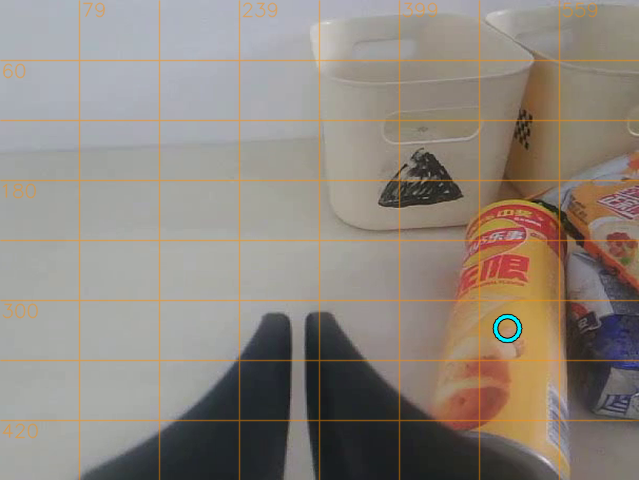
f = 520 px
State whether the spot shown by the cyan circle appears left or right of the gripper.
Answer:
right
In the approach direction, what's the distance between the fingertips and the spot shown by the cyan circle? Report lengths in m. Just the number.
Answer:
0.134
